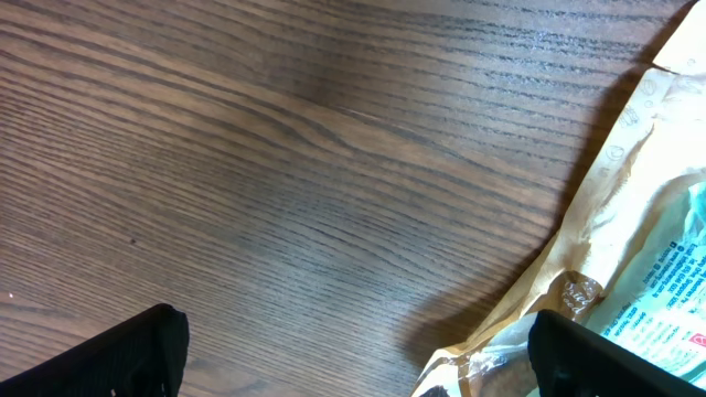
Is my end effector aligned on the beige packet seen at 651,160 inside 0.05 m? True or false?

false

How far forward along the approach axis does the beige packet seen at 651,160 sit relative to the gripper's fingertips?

0.050 m more.

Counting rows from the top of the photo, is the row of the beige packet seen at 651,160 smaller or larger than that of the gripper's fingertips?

The row number is smaller for the beige packet seen at 651,160.

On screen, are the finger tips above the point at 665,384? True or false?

True.

